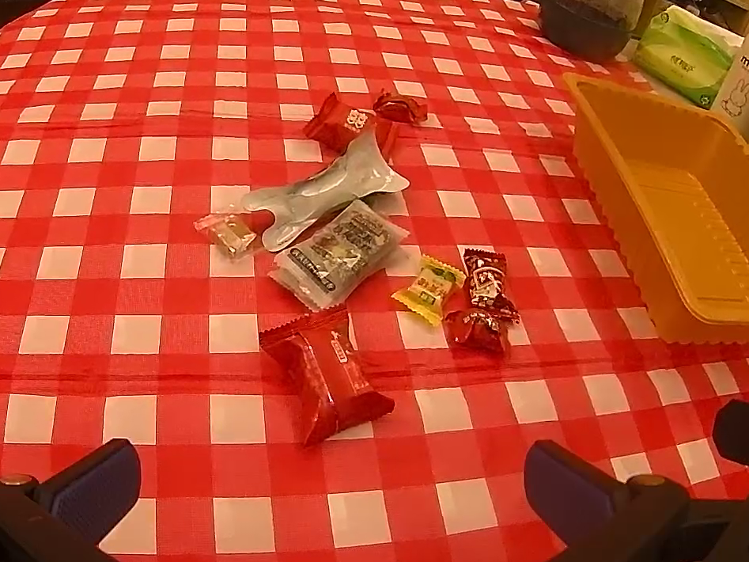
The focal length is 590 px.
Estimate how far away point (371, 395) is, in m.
0.288
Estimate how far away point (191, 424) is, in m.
0.287
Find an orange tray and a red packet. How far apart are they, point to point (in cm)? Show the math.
Orange tray: at (724, 260), depth ≈ 44.2 cm
Red packet: at (315, 352), depth ≈ 29.3 cm
Offset in the image plane ≈ 36.4 cm
Depth offset = 44.2 − 29.3 = 14.9 cm
Distance = √(offset in the image plane² + depth offset²) = √(36.4² + 14.9²) = 39.3 cm
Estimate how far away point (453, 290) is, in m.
0.364
